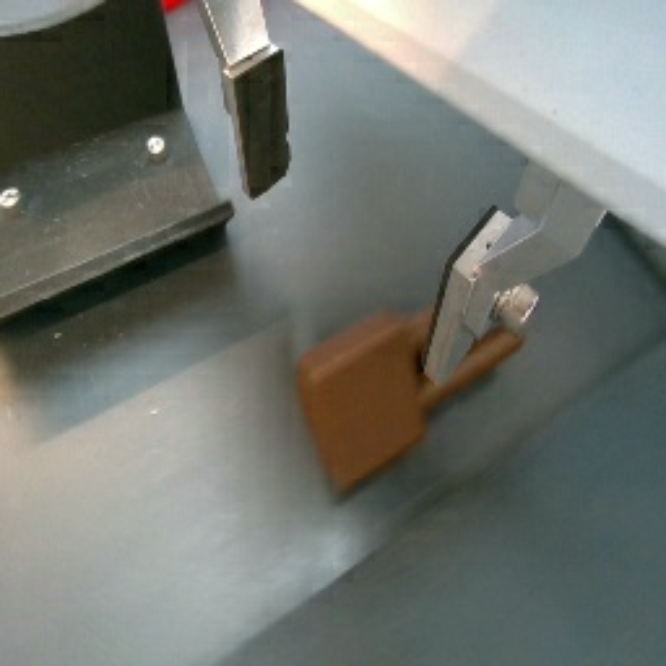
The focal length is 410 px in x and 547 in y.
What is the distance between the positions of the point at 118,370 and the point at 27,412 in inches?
1.54

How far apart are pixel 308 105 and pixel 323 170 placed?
0.05m

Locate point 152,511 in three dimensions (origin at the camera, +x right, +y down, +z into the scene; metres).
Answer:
(-0.070, 0.054, 0.164)

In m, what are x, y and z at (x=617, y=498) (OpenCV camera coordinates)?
(0.107, 0.045, 0.147)

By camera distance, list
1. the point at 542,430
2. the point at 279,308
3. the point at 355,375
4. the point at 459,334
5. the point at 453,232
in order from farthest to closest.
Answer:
the point at 453,232 > the point at 279,308 > the point at 542,430 > the point at 355,375 > the point at 459,334

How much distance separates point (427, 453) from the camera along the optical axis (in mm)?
180

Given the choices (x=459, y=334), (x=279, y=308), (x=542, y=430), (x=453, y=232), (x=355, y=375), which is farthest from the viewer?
(x=453, y=232)

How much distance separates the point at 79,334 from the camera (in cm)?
19.3

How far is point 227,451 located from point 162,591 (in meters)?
0.05

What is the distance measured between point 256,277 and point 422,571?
0.13 m

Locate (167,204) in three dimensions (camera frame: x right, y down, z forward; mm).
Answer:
(-84, -52, 217)

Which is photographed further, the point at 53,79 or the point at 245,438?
the point at 53,79

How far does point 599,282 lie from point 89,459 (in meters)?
0.26

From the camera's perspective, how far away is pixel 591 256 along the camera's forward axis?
0.749ft

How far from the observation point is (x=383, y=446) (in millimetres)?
158

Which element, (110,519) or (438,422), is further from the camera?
(438,422)

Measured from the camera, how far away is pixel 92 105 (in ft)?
0.72

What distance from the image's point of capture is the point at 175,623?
15.0cm

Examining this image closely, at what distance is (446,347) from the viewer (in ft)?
0.40

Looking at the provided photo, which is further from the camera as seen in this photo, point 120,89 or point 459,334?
point 120,89

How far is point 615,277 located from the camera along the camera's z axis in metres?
0.22

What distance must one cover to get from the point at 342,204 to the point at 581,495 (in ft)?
0.51

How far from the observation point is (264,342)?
0.645ft
